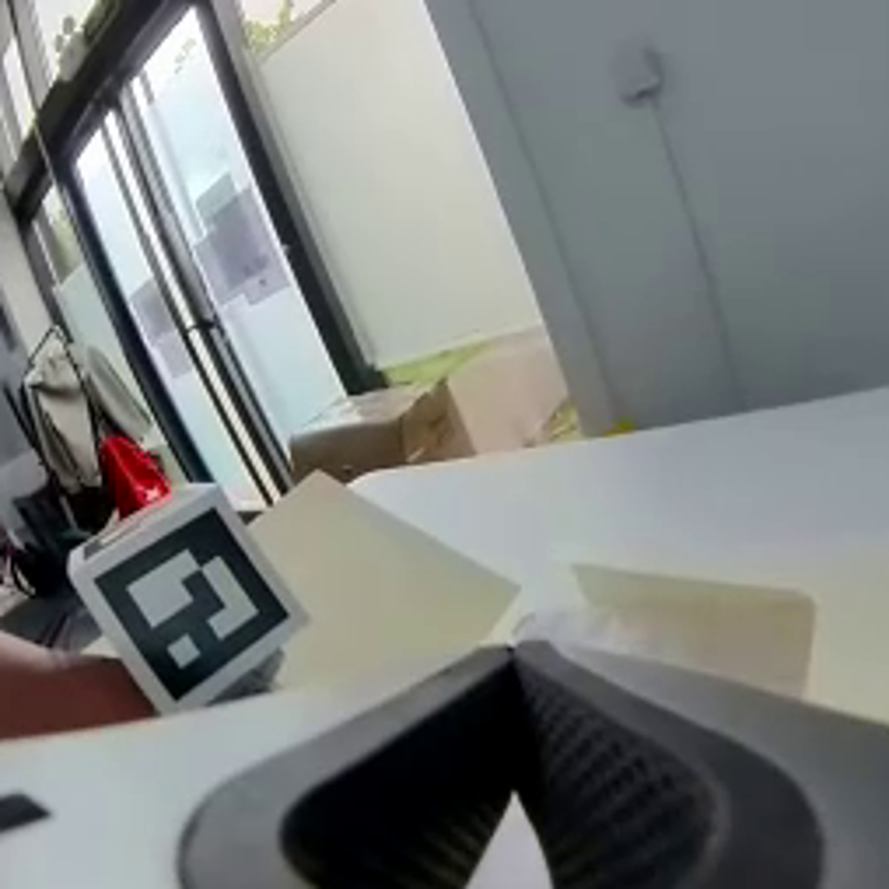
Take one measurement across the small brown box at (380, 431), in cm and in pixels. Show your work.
Actual size ≈ 50.2 cm
Edges: (292, 451), (456, 415)
Size in pixels = sqrt((456 - 292)^2 + (451 - 415)^2) = 168 px
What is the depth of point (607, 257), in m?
1.088
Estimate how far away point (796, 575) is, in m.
0.250
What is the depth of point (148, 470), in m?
2.318
